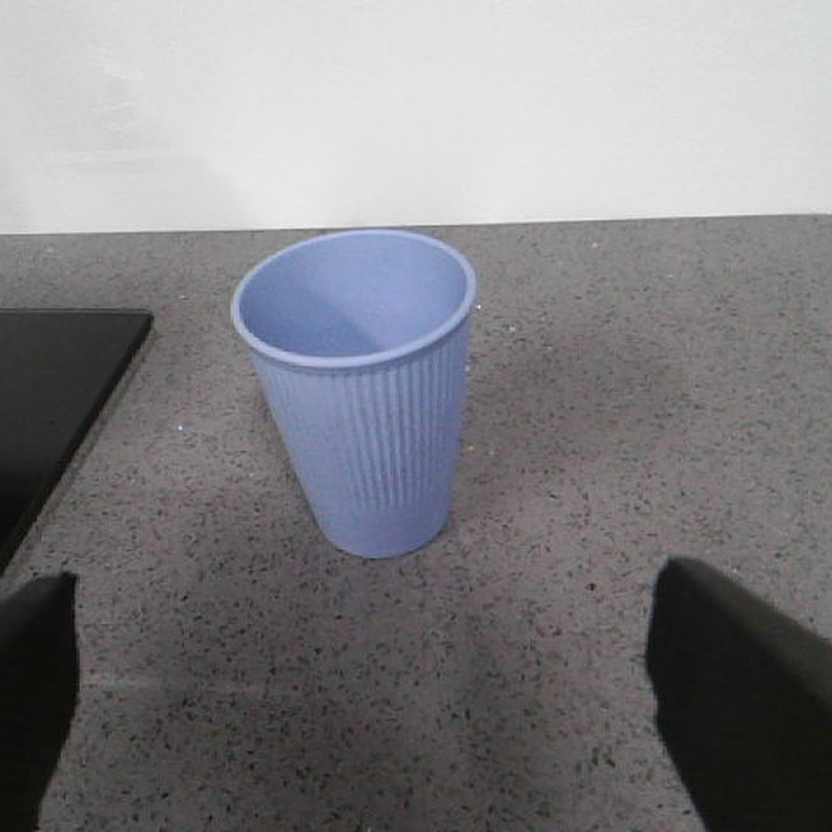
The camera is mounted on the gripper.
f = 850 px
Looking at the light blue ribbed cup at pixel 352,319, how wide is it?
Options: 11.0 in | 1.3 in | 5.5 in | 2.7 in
2.7 in
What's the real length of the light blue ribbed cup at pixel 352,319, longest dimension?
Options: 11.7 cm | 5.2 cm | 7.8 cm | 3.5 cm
11.7 cm
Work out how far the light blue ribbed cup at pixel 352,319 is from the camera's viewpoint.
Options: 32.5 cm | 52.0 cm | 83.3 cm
32.5 cm
